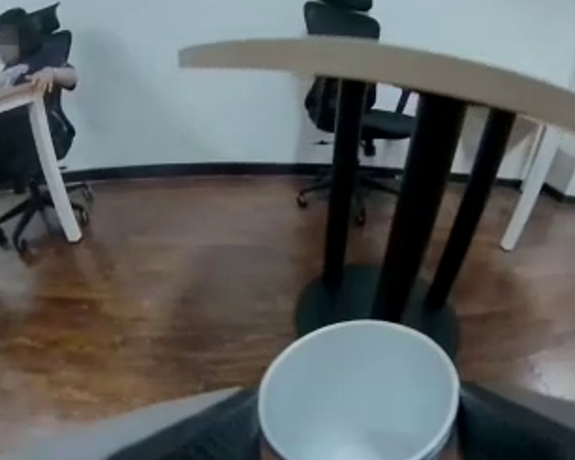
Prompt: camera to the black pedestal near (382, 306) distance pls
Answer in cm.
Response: I'd estimate 52.5 cm.

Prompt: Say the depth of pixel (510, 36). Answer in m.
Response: Approximately 1.287 m.

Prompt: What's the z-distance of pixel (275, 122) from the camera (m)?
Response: About 1.656 m.

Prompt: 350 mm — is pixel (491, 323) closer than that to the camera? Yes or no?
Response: no

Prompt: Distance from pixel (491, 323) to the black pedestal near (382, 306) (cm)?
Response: My estimate is 60.5 cm.

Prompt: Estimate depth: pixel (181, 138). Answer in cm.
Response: Approximately 168.1 cm.

